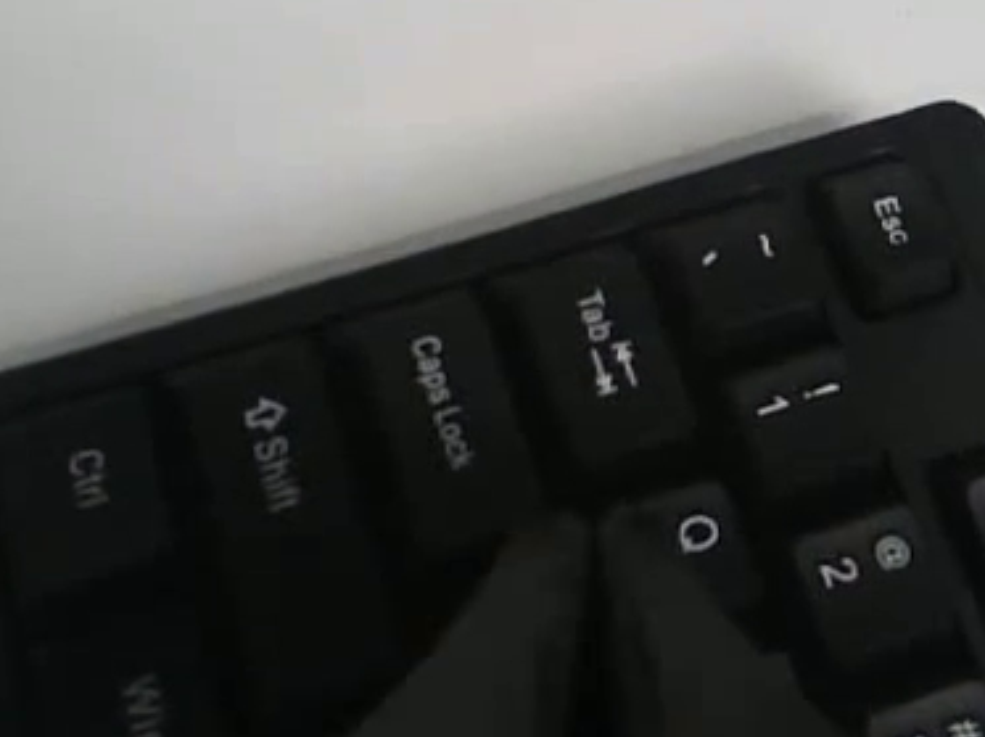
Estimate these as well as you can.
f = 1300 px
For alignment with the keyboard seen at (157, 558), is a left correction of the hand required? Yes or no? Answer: Yes
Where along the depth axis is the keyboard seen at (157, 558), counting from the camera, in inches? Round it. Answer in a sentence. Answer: The z-distance from the camera to the keyboard seen at (157, 558) is 5 in.
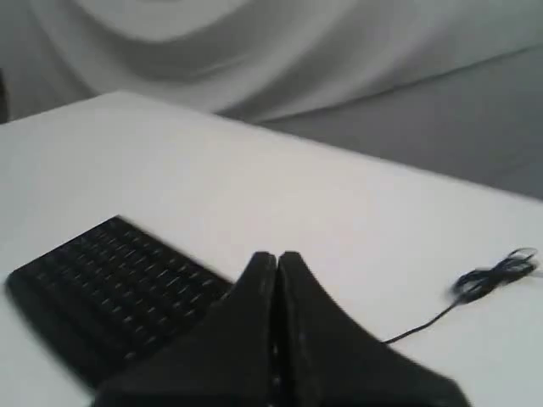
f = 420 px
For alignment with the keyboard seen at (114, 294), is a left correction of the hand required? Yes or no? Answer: Yes
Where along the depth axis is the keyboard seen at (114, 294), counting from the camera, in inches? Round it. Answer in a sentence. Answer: The z-distance from the camera to the keyboard seen at (114, 294) is 17 in.
